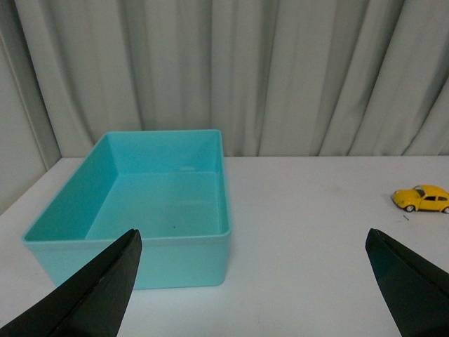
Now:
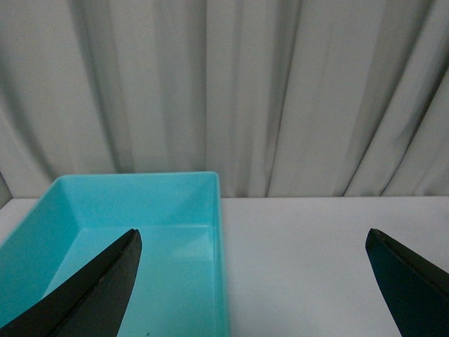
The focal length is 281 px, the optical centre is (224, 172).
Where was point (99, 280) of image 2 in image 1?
on the gripper
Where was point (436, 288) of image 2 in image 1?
on the gripper
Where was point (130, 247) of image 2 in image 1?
on the gripper
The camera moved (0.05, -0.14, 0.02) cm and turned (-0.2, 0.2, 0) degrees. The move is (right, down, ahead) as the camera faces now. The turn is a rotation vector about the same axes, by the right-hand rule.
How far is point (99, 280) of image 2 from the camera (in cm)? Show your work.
In image 1: it moves with the camera, so can't triangulate
Estimated depth ≈ 7.3 cm
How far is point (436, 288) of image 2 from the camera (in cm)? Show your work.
In image 1: it moves with the camera, so can't triangulate
Estimated depth ≈ 7.1 cm
